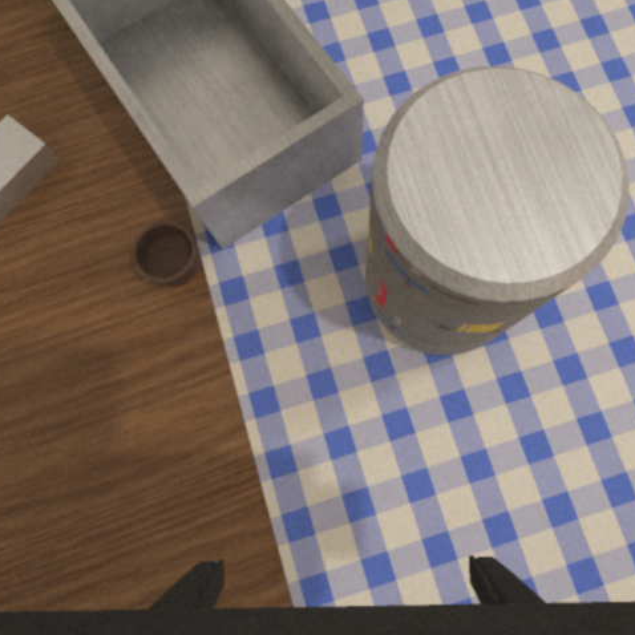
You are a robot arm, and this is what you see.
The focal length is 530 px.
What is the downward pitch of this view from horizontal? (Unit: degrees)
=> About 77 degrees.
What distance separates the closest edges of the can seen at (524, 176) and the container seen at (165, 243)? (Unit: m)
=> About 0.080m.
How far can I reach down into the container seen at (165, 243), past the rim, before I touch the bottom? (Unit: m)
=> About 0.011m.
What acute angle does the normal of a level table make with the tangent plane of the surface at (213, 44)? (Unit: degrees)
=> About 90 degrees.
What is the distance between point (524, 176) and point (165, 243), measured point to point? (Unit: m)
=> About 0.177m.
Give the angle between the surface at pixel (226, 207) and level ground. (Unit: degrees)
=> About 90 degrees.
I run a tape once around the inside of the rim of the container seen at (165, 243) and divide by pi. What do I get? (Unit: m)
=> About 0.026m.
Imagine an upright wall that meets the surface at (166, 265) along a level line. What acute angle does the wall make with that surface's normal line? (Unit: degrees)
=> About 0 degrees.
